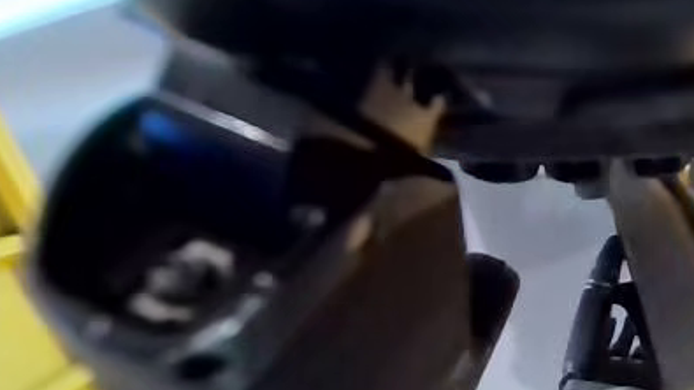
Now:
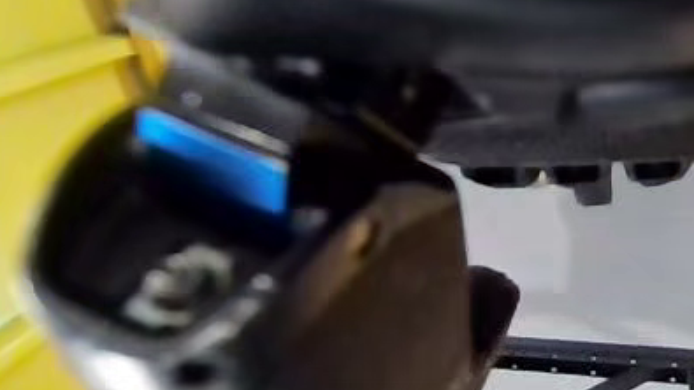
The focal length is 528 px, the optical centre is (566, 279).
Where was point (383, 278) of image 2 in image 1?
on the gripper
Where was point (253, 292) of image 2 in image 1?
on the gripper
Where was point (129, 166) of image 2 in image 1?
on the gripper
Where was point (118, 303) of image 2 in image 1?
on the gripper
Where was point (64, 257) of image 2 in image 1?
on the gripper
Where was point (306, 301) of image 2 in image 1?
on the gripper
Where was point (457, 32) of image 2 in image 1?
on the gripper
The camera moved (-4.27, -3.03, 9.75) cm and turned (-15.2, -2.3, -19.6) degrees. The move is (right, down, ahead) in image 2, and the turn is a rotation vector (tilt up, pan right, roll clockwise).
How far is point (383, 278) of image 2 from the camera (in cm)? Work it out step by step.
In image 1: it moves with the camera, so can't triangulate
Depth by eye ≈ 6.1 cm
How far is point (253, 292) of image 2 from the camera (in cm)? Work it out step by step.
In image 1: it moves with the camera, so can't triangulate
Depth by eye ≈ 4.8 cm
